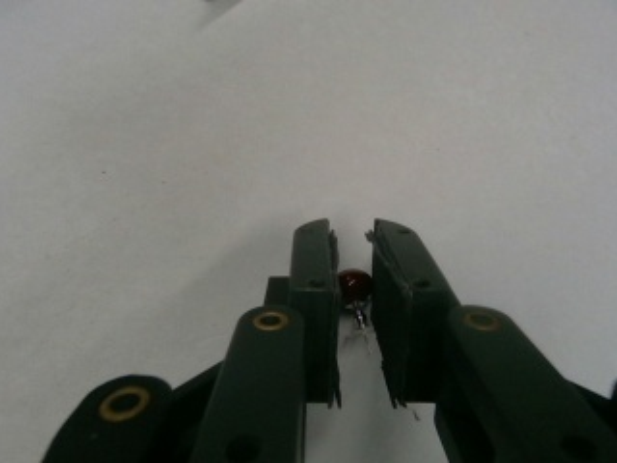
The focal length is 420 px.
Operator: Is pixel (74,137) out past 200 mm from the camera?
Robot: No
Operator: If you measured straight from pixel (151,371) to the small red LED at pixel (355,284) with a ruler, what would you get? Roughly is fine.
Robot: About 54 mm
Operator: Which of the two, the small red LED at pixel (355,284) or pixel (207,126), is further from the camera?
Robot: Pixel (207,126)
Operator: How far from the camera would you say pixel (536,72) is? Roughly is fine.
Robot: About 151 mm
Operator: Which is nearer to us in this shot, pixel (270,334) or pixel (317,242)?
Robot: Pixel (270,334)
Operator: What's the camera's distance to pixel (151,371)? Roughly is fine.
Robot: About 101 mm
